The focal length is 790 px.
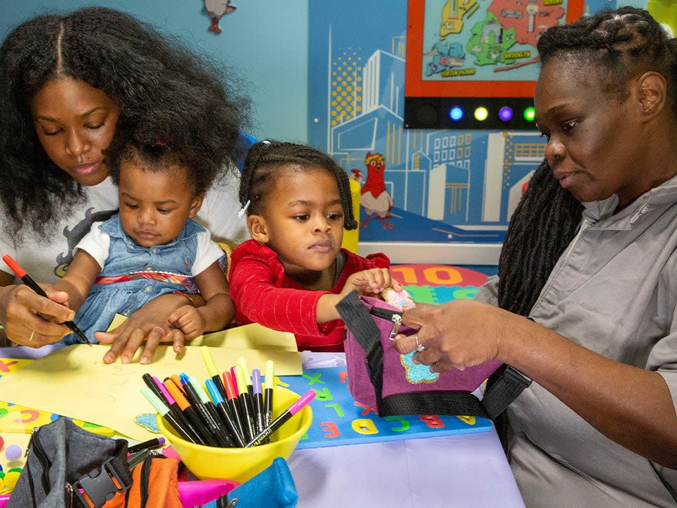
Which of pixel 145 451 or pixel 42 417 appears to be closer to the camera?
pixel 145 451

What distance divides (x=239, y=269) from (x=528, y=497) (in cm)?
74

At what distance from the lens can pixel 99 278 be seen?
1.70m

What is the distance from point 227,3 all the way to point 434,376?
10.7ft

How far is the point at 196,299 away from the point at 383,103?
2.74 meters

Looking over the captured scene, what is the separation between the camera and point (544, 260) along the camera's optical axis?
64.3 inches

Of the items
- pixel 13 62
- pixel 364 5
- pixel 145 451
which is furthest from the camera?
pixel 364 5

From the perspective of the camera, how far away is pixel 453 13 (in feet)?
13.5

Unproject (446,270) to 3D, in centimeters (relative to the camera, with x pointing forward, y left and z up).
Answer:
(419, -57, -9)

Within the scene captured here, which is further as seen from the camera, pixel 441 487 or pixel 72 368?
pixel 72 368

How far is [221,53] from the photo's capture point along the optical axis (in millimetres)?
4150

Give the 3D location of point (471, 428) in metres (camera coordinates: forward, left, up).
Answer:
(1.24, -0.21, -0.27)

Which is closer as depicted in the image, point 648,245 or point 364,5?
point 648,245

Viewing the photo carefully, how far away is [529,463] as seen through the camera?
1438 mm

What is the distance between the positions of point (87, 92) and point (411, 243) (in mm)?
3066

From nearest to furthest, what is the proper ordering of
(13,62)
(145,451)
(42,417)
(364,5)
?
(145,451), (42,417), (13,62), (364,5)

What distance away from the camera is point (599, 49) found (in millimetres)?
1351

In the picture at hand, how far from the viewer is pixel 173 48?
1.82 m

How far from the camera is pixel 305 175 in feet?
5.68

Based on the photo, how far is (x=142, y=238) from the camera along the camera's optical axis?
1683 millimetres

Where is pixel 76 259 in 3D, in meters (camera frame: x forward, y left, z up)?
(1.66, 0.56, -0.01)

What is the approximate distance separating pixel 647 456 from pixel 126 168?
43.4 inches

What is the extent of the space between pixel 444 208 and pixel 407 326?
10.9ft
